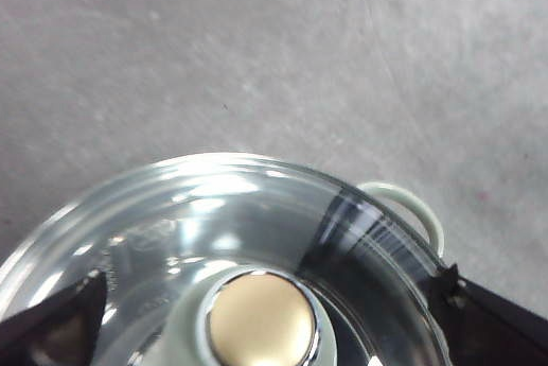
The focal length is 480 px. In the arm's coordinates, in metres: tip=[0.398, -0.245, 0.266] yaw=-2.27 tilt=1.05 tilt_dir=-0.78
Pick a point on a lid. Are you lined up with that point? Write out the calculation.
Lid: pixel (200, 209)
Going straight down, the gripper lands at: (250, 360)
Gap right in the picture ≈ -0.027 m
Gap up in the picture ≈ 0.117 m
Picture right, in the arm's axes = (cos(yaw), sin(yaw)) = (cos(-2.27), sin(-2.27)) = (-0.644, -0.765)
Picture up, in the arm's axes = (-sin(yaw), cos(yaw)) = (0.765, -0.644)
Move = gap right × picture right + gap up × picture up = -0.027 × (-0.644, -0.765) + 0.117 × (0.765, -0.644) = (0.107, -0.055) m
Goal = tip + move = (0.398, -0.245) + (0.107, -0.055) = (0.505, -0.300) m
Length of the move = √(0.107² + (-0.055)²) = 0.120 m
Lined up (within 0.02 m)? 0.120 ≥ 0.02, so no
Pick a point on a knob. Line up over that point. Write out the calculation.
Knob: pixel (261, 331)
Going straight down, the gripper lands at: (250, 360)
Gap right in the picture ≈ 0.004 m
Gap up in the picture ≈ 0.011 m
Picture right, in the arm's axes = (cos(yaw), sin(yaw)) = (cos(-2.27), sin(-2.27)) = (-0.644, -0.765)
Picture up, in the arm's axes = (-sin(yaw), cos(yaw)) = (0.765, -0.644)
Move = gap right × picture right + gap up × picture up = 0.004 × (-0.644, -0.765) + 0.011 × (0.765, -0.644) = (0.006, -0.010) m
Goal = tip + move = (0.398, -0.245) + (0.006, -0.010) = (0.404, -0.255) m
Length of the move = √(0.006² + (-0.010)²) = 0.012 m
Lined up already (within 0.02 m)? 0.012 < 0.02, so yes
